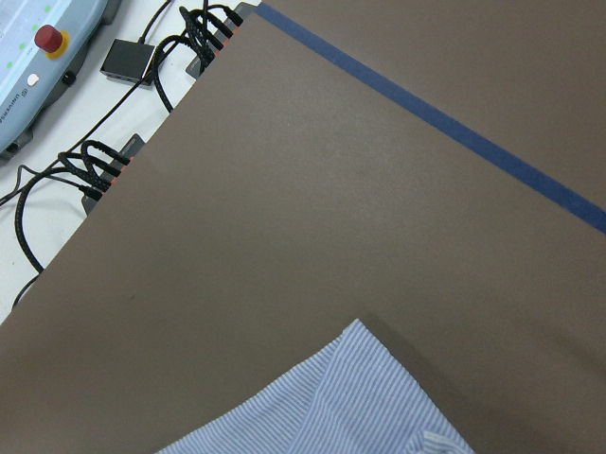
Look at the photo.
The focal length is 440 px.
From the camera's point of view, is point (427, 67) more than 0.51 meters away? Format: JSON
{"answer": false}
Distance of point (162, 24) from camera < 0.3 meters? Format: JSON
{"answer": false}
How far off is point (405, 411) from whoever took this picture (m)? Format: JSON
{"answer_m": 0.218}
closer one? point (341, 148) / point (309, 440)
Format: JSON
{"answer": "point (309, 440)"}
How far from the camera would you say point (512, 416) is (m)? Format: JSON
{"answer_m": 0.209}
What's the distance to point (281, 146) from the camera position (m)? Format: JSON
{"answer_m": 0.291}
